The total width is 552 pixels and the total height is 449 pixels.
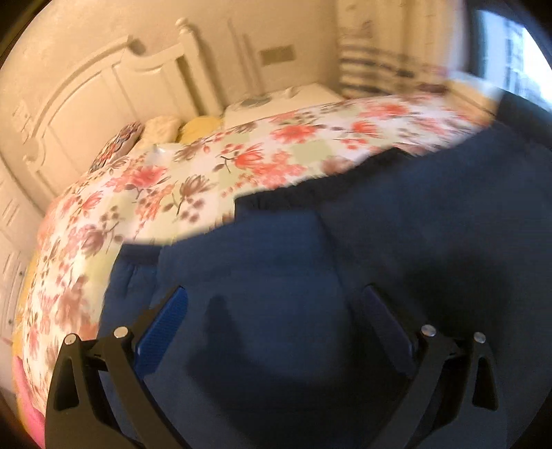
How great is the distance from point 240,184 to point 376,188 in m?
0.19

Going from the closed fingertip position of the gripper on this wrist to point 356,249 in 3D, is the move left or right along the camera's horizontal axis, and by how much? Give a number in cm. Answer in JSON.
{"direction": "right", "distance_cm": 4.7}

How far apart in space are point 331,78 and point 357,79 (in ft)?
1.06

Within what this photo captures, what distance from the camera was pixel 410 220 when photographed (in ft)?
0.37

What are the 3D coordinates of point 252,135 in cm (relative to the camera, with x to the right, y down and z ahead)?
(-4.1, -16.5, 36.0)

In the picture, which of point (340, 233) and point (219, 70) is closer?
point (340, 233)

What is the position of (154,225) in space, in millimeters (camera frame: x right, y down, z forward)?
(-175, -3, 274)

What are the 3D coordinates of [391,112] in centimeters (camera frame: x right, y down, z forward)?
(23.1, -22.8, 33.5)

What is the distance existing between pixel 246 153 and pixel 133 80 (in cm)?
96.4

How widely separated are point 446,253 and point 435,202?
0.119 feet

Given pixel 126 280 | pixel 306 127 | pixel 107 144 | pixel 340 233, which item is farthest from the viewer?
pixel 107 144

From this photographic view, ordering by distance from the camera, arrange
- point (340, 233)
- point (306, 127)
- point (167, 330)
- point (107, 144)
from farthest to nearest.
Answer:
point (107, 144) → point (306, 127) → point (340, 233) → point (167, 330)

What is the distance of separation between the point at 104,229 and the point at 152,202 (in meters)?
0.10

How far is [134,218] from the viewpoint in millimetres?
296

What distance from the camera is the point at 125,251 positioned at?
0.18 metres

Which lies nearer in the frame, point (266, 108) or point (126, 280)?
point (126, 280)

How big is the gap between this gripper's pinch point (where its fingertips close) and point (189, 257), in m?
0.07

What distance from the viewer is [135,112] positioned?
32.54 inches

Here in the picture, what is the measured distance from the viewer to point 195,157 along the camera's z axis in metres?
0.36

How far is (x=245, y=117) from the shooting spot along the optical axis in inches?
31.51

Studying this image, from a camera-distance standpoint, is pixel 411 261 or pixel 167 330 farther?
pixel 411 261

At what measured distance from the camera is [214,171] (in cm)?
31.7

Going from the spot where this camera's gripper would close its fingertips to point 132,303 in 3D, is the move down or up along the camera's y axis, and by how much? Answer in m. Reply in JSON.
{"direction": "down", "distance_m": 0.032}

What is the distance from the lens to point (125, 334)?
0.188ft

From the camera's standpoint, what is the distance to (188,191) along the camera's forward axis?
30.1cm

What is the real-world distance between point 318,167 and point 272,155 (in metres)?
0.08

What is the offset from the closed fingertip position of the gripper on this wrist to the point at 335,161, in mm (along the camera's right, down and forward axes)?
(80, -123, 138)
